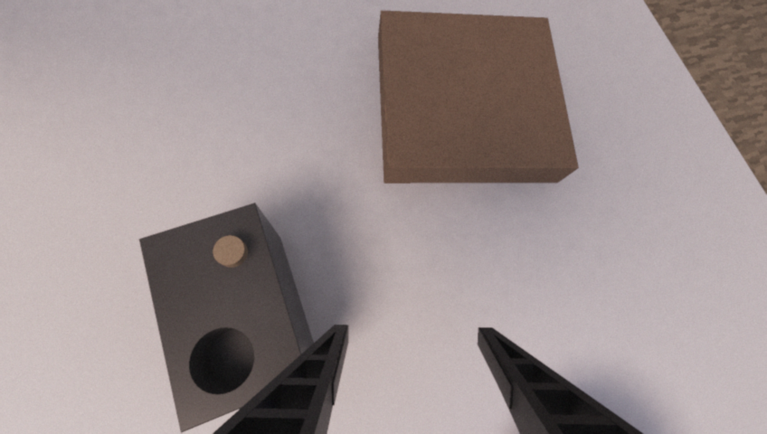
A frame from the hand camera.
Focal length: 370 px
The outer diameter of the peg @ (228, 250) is 0.014 meters.
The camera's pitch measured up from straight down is 18°.
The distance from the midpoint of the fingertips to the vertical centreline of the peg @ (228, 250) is 0.087 meters.
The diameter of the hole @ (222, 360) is 0.028 meters.
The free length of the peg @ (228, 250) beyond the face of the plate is 0.007 meters.
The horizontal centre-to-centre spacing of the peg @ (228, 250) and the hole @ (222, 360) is 0.048 meters.
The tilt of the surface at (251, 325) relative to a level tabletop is 0°.
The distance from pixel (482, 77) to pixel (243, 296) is 0.220 meters.
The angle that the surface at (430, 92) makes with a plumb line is 90°.
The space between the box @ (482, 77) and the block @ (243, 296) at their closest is 0.083 meters.
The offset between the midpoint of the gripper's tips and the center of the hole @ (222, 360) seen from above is 0.079 meters.
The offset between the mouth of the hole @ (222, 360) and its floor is 0.025 meters.
